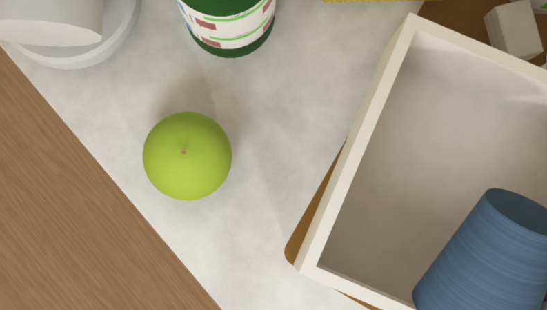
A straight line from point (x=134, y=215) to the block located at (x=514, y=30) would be 96.6 centimetres long.
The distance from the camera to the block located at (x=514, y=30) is 70.0 centimetres.
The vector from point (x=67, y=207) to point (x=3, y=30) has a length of 93.7 centimetres.
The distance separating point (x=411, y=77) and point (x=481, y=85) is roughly 6.3 centimetres.
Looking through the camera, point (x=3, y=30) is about 63.3 centimetres away.
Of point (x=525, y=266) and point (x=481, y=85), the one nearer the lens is point (x=525, y=266).
